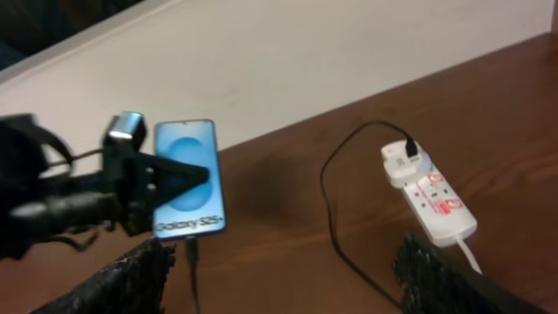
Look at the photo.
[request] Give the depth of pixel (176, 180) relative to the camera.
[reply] Approximately 33.7cm.
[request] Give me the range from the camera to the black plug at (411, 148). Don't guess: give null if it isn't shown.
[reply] Approximately 48.4cm.
